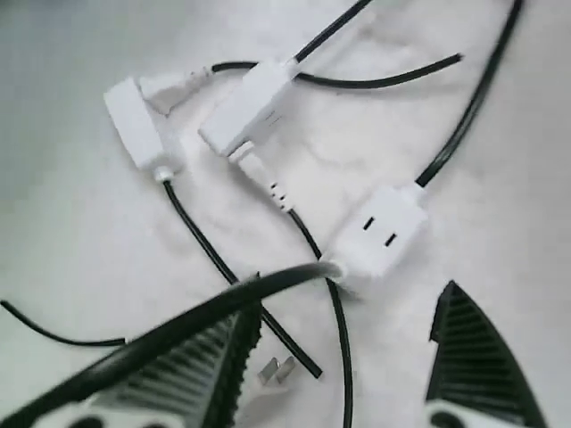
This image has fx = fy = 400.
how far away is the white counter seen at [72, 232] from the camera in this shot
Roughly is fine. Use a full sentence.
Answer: The white counter seen at [72, 232] sits 0.25m from the camera.
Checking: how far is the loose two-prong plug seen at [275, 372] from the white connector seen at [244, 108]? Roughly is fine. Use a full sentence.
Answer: The real-world distance between the loose two-prong plug seen at [275, 372] and the white connector seen at [244, 108] is approximately 0.14m.
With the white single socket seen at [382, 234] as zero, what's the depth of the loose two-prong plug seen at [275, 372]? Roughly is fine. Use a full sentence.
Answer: The difference in camera distance, the loose two-prong plug seen at [275, 372] minus the white single socket seen at [382, 234], is 0.04m.
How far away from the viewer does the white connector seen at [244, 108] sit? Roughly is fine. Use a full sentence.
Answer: The white connector seen at [244, 108] sits 0.18m from the camera.
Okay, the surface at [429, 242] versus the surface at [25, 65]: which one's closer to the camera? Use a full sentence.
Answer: In the comparison between the surface at [429, 242] and the surface at [25, 65], the closer to the camera is the surface at [429, 242].
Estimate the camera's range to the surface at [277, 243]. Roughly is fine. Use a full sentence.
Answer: The distance between the lens and the surface at [277, 243] is 0.21m.
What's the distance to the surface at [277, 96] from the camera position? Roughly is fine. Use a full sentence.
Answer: The surface at [277, 96] appears at a camera distance of 0.19m.
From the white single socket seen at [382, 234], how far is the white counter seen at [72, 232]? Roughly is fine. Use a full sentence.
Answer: The real-world distance between the white single socket seen at [382, 234] and the white counter seen at [72, 232] is approximately 0.18m.
